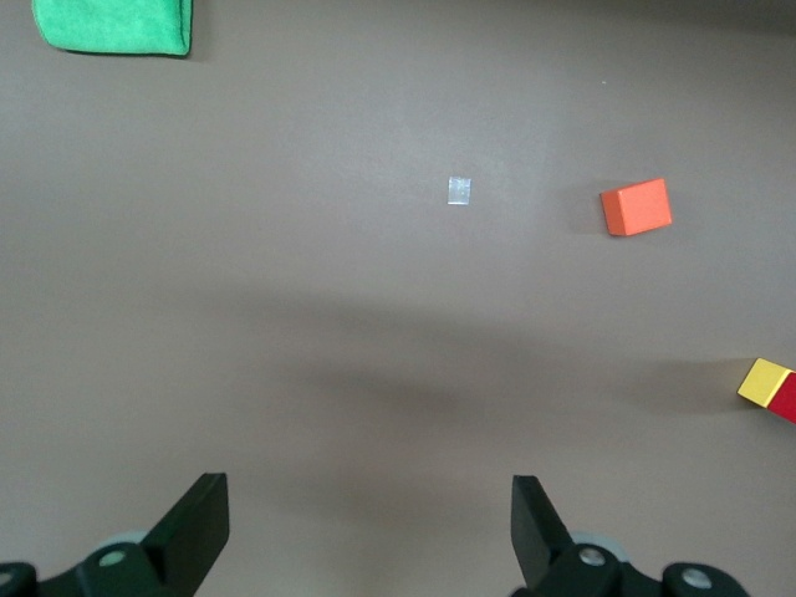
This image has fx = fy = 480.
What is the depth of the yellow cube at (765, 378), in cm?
53.5
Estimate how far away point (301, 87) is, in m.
0.526
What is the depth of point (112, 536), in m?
0.637
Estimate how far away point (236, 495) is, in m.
0.620
